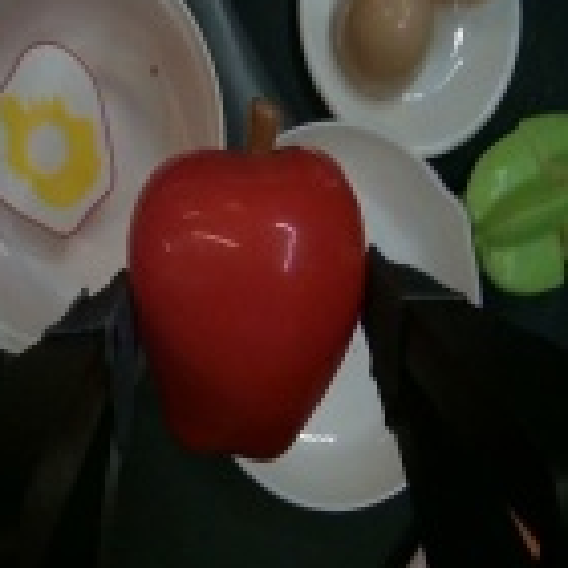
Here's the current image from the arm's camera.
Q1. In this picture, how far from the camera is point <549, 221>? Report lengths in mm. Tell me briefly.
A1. Point <549, 221> has a depth from the camera of 280 millimetres.

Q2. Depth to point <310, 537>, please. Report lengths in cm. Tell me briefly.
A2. Point <310, 537> lies at roughly 28.4 centimetres from the camera.

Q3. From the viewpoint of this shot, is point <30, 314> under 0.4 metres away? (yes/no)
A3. yes

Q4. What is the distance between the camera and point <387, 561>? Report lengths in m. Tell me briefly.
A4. The z-distance from the camera to point <387, 561> is 0.286 metres.

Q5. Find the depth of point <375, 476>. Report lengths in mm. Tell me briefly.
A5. Point <375, 476> is at a depth of 274 millimetres.

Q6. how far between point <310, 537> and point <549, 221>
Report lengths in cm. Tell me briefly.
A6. Point <310, 537> and point <549, 221> sit about 14.3 centimetres from each other.

